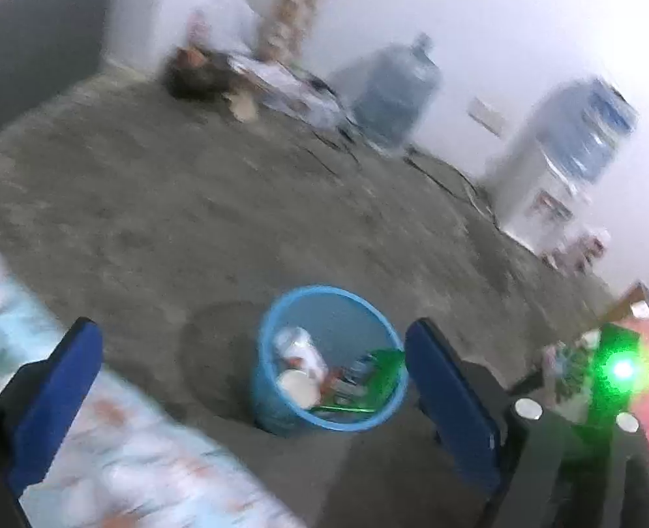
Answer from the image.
| point (422, 80) depth estimate | 1.33 m |
| point (581, 121) ↔ point (368, 73) distance | 0.88 m |
| sensor-to-point (487, 235) distance | 1.49 m |
| depth excess of point (368, 73) over point (186, 102) | 0.28 m |
| closer one (point (192, 472), point (280, 335)) | point (192, 472) |
| depth of point (581, 121) | 1.21 m |
| Euclidean distance point (192, 472) to point (422, 80) | 1.43 m |
